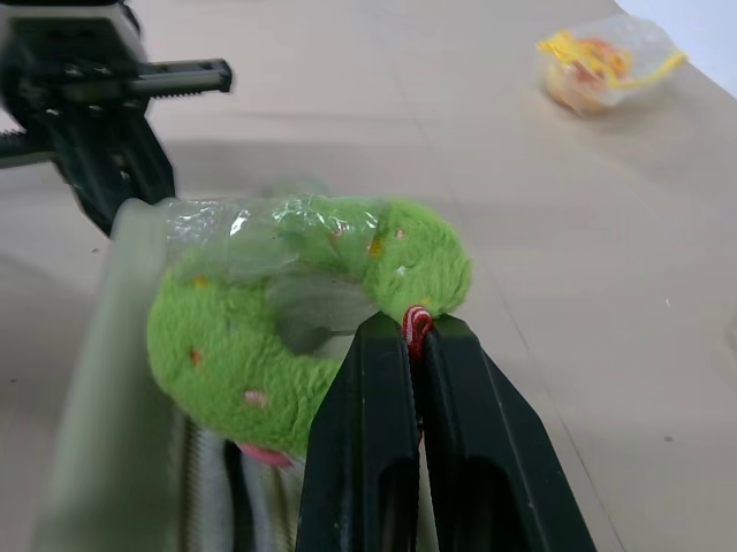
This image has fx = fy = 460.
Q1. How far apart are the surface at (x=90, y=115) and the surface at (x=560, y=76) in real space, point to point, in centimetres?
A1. 42.3 cm

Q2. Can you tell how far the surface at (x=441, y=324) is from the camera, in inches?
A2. 3.5 in

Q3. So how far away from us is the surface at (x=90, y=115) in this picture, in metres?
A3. 0.167 m

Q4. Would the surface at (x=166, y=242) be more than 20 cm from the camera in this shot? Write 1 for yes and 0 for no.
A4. 0

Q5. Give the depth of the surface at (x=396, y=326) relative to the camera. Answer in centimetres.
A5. 9.1 cm

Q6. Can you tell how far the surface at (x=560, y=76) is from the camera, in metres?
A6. 0.442 m

